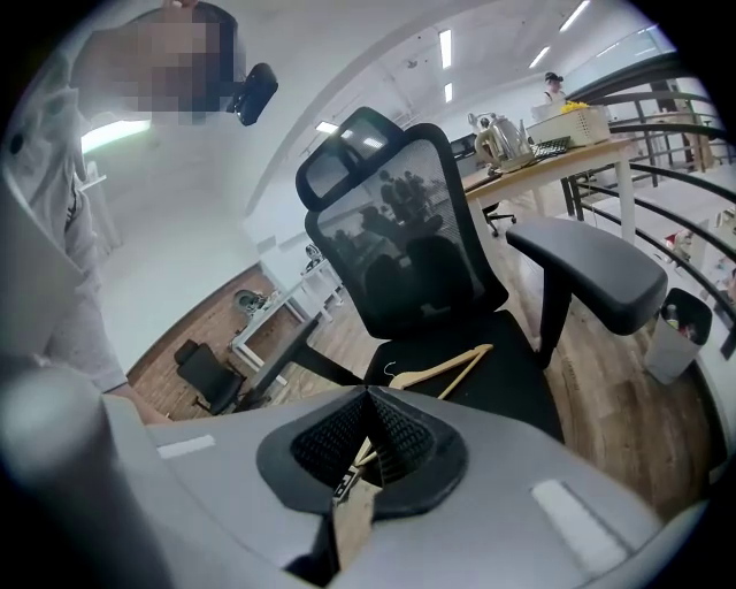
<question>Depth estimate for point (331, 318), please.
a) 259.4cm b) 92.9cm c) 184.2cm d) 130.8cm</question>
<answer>a</answer>
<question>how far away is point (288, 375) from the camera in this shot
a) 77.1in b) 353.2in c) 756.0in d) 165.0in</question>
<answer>a</answer>
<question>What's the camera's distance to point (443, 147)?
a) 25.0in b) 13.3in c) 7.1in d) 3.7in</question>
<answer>b</answer>
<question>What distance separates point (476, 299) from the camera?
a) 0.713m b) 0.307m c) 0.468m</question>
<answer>c</answer>
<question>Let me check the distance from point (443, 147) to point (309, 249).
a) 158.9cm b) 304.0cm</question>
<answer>b</answer>
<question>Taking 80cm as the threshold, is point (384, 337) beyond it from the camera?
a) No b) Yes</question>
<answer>a</answer>
